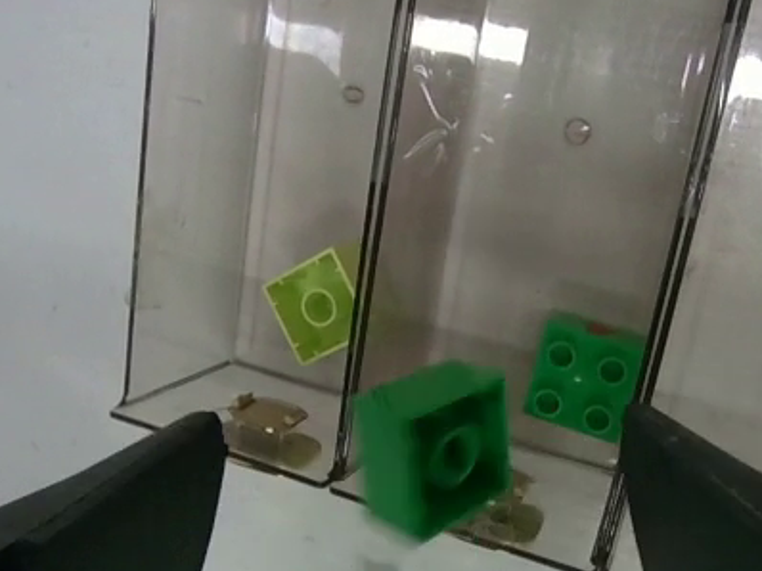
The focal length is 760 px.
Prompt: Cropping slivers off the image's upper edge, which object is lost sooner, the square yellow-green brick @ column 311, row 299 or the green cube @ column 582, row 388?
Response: the square yellow-green brick

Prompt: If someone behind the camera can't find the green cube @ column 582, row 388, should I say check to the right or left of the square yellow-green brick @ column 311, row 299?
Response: right

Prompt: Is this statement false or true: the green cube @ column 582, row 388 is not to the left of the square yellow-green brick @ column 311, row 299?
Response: true

